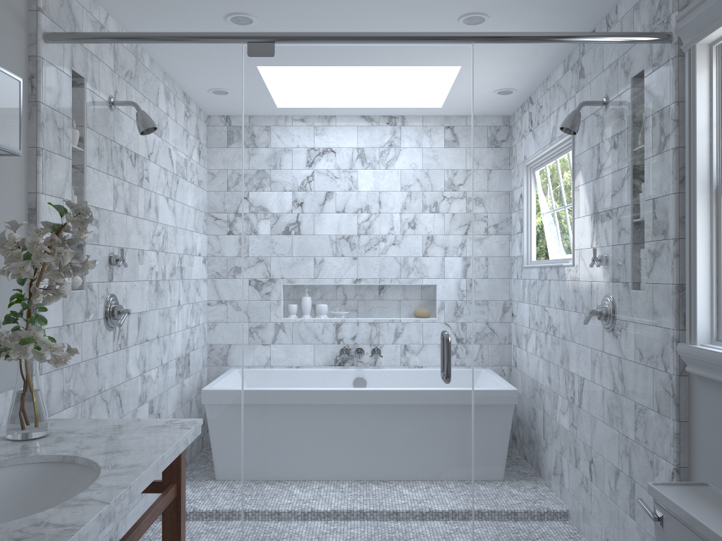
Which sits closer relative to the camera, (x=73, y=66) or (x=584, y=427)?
(x=584, y=427)

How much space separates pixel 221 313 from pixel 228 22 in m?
3.98

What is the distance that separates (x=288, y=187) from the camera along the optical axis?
698cm

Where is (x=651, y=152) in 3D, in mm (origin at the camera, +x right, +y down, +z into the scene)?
(2566, -1044, 5529)

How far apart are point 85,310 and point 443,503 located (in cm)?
318

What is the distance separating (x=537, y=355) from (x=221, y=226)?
357 cm

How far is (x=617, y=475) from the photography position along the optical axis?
459 cm

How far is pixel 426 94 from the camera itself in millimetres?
7283

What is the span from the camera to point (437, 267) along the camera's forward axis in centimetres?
659

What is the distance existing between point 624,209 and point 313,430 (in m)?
3.28

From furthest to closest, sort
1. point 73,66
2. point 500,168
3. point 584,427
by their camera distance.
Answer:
point 500,168 → point 73,66 → point 584,427

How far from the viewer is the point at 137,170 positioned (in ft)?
19.6

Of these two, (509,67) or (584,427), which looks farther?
(509,67)

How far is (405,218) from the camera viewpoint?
680 centimetres

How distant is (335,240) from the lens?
21.9ft

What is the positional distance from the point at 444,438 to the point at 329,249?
2.39m

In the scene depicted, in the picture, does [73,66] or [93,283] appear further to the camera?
[73,66]

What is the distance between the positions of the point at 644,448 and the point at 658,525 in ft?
9.55

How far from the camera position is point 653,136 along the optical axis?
5579 mm

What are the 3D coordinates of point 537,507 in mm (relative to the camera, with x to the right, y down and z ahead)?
(1385, 1861, 4905)

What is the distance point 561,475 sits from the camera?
16.8 feet

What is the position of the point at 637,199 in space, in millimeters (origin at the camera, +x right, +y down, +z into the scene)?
(2417, -619, 5461)

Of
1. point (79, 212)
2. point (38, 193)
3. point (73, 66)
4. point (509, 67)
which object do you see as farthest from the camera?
point (509, 67)
